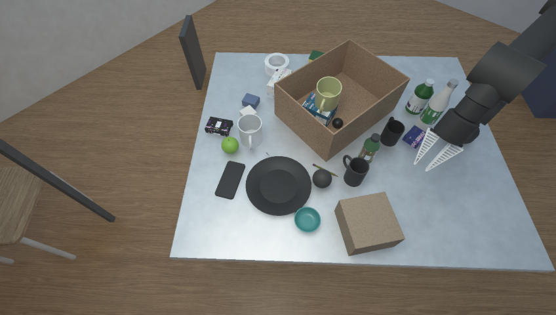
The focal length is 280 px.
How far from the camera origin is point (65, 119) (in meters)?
2.338

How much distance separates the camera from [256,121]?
3.439 ft

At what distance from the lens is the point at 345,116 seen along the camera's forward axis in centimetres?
113.7

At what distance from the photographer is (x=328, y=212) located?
925 mm

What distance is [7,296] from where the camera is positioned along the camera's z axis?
163.6cm

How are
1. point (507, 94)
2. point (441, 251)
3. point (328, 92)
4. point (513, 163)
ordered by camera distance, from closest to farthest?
point (507, 94), point (441, 251), point (328, 92), point (513, 163)

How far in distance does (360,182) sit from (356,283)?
0.997 m

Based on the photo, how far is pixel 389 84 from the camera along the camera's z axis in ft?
3.612

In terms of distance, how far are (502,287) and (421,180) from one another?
1.279 metres

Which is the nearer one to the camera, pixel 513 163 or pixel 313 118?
pixel 313 118

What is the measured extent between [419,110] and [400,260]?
23.89 inches

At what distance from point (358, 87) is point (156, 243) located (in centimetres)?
154.5

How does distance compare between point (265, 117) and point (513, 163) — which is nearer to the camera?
point (265, 117)

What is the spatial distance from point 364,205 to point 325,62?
0.607m

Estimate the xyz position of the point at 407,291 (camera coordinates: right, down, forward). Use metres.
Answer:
(0.770, 0.797, 1.650)

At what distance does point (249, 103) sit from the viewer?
1.139 meters

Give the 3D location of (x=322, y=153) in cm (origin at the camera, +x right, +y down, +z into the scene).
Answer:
(16.3, -1.5, 100.6)

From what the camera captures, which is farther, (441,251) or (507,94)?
(441,251)

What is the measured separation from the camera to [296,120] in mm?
1029

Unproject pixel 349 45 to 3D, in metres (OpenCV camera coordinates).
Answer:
(0.295, -0.464, 1.152)

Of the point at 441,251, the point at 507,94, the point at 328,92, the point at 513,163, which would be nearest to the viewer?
the point at 507,94

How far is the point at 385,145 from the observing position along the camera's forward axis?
106.5cm

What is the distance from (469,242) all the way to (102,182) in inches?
87.02
